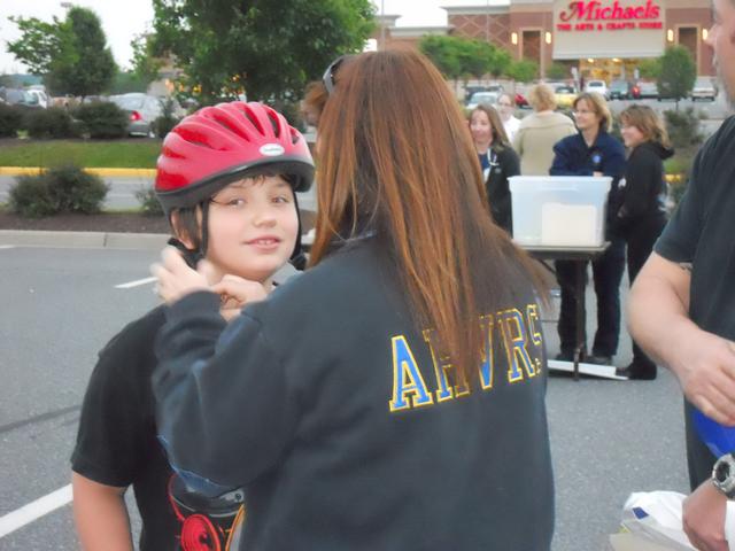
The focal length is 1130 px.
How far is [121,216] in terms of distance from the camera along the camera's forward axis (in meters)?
15.6

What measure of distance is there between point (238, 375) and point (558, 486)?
13.4 ft

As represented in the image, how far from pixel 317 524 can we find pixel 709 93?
210 ft

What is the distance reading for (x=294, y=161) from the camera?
7.40ft

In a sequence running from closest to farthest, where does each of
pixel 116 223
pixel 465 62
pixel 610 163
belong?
1. pixel 610 163
2. pixel 116 223
3. pixel 465 62

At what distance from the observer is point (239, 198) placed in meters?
2.23

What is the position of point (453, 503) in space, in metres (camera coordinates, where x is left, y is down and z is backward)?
(-0.13, 0.34, -1.69)

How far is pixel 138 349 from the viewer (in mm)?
2053

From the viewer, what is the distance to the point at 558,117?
10.6 meters

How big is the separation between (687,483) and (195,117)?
3.96 meters

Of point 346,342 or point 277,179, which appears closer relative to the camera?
point 346,342

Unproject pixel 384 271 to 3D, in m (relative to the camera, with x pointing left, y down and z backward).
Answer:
(-0.03, -0.01, -1.71)

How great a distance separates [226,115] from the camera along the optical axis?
2293mm

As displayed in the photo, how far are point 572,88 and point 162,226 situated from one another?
2098 inches

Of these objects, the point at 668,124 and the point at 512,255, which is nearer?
the point at 512,255

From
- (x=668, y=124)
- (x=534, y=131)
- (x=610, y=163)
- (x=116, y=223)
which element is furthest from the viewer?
(x=668, y=124)

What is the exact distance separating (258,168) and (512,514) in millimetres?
855

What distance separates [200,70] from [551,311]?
64.1 feet

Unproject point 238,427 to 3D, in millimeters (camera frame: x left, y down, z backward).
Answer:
(187, 220, -1634)

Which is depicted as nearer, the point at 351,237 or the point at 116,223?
the point at 351,237

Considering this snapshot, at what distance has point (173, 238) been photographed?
2.29 meters

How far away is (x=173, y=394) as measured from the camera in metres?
1.71

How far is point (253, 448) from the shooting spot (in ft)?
5.40
